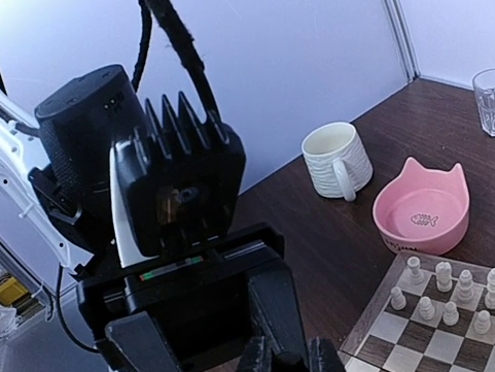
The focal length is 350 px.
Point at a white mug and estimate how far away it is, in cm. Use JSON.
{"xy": [334, 155], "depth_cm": 50.2}
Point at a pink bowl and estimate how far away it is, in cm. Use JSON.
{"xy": [421, 207], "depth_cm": 45.0}
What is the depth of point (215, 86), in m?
0.642
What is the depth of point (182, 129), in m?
0.094
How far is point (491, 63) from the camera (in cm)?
58.6
